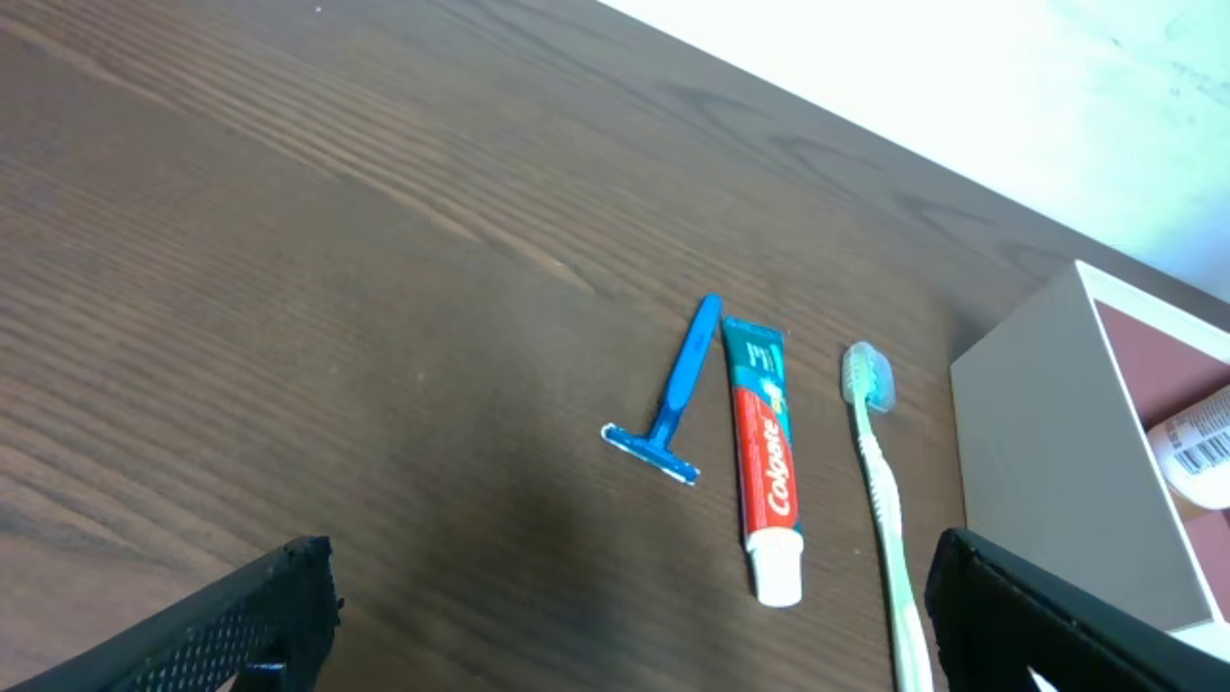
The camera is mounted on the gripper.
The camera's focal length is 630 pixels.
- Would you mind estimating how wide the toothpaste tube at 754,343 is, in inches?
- 0.8 inches.
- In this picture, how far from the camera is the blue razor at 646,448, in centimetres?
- 26.1 centimetres.
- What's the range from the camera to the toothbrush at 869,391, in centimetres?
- 32.4 centimetres.
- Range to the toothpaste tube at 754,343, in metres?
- 0.316 metres.
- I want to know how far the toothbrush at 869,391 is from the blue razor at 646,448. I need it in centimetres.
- 13.6 centimetres.
